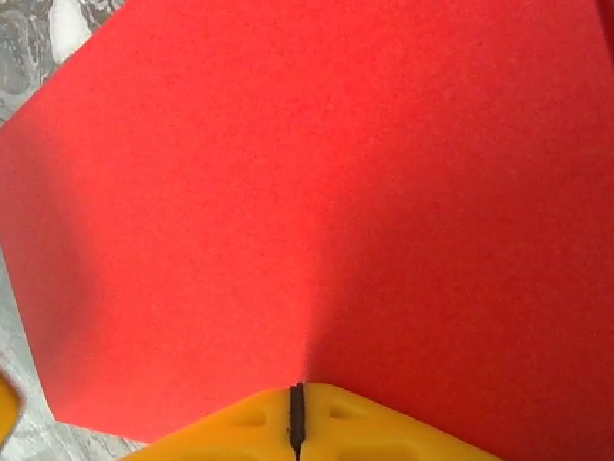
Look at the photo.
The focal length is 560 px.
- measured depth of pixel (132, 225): 4.7 inches
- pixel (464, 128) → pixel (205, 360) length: 2.9 inches
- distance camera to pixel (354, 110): 2.8 inches
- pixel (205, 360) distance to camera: 4.5 inches
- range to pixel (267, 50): 3.1 inches
